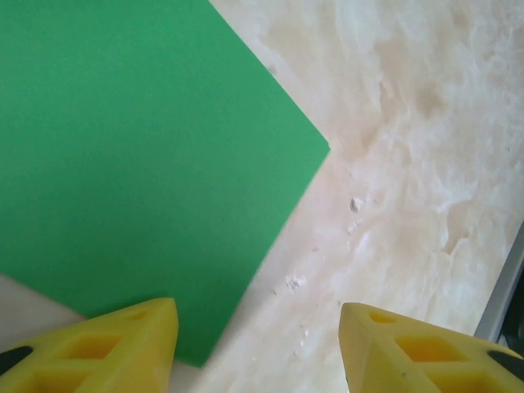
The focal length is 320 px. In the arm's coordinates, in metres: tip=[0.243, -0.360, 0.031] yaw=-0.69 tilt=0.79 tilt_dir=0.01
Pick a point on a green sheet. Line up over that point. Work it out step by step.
Green sheet: pixel (159, 159)
Spot straight below the gripper: (228, 302)
Gap right in the image ≈ -0.024 m
Gap up in the image ≈ 0.046 m
Image right, in the arm's axes = (cos(yaw), sin(yaw)) = (cos(-0.69), sin(-0.69)) = (0.771, -0.637)
Image up, in the arm's axes = (-sin(yaw), cos(yaw)) = (0.637, 0.771)
Move = gap right × image right + gap up × image up = -0.024 × (0.771, -0.637) + 0.046 × (0.637, 0.771) = (0.011, 0.051) m
Goal = tip + move = (0.243, -0.360) + (0.011, 0.051) = (0.254, -0.309) m
Length of the move = √(0.011² + 0.051²) = 0.052 m
Already lined up (within 0.02 m)? 0.052 ≥ 0.02, so no
